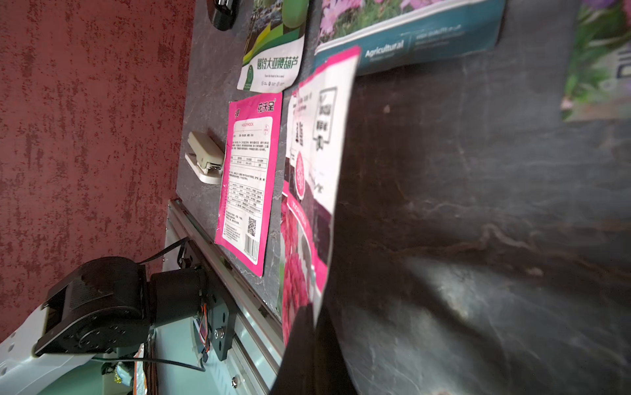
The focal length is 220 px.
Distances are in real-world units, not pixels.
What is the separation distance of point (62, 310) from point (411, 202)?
34.3 cm

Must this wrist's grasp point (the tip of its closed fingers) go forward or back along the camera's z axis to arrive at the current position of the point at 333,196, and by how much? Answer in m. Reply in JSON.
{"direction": "back", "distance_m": 0.030}

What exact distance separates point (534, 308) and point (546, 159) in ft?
0.172

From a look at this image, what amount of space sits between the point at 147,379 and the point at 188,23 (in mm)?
768

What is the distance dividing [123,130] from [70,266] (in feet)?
0.935

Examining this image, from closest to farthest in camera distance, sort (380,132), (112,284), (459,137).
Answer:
(459,137) → (380,132) → (112,284)

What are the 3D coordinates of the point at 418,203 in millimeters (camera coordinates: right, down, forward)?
(56, 5, 114)

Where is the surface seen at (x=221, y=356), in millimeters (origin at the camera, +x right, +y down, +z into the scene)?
(-105, 178, 259)

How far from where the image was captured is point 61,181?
1.393 ft

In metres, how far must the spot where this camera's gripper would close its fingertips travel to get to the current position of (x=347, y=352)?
0.071

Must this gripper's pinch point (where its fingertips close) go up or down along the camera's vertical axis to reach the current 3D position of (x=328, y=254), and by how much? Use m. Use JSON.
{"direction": "up", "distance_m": 0.033}

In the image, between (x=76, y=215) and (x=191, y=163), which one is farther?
(x=76, y=215)

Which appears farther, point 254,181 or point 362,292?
point 254,181

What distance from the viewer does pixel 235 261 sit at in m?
0.268

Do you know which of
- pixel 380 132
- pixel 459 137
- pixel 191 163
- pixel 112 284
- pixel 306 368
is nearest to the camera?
pixel 306 368

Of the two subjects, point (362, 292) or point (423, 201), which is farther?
point (362, 292)

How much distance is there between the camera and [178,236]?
0.478 meters

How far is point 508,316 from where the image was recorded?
3.47 inches

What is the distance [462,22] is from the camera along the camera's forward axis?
0.326ft

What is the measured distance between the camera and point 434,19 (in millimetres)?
107

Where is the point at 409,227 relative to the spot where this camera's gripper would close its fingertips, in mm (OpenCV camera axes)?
(52, -33, 22)

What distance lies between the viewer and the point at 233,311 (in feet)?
0.840

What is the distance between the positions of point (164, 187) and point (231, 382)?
1.479 feet

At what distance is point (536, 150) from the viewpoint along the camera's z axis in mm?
84

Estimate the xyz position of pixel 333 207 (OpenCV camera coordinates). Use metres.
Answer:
(0.007, 0.004, 0.066)

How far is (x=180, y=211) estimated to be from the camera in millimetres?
490

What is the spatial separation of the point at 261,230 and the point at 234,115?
0.145 m
